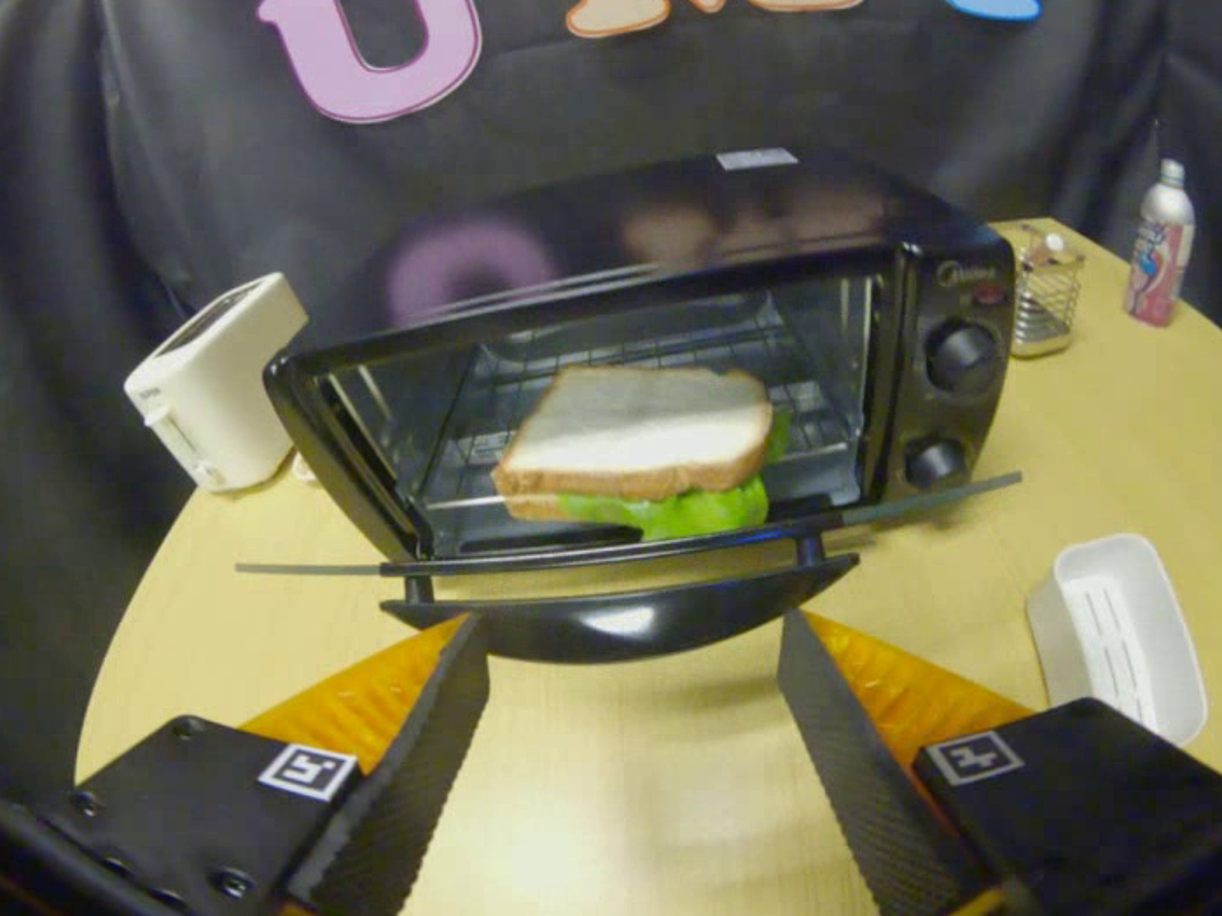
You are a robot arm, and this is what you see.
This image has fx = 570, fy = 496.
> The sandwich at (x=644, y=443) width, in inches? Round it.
Approximately 5 inches.
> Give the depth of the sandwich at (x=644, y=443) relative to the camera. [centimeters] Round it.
It's about 26 centimeters away.
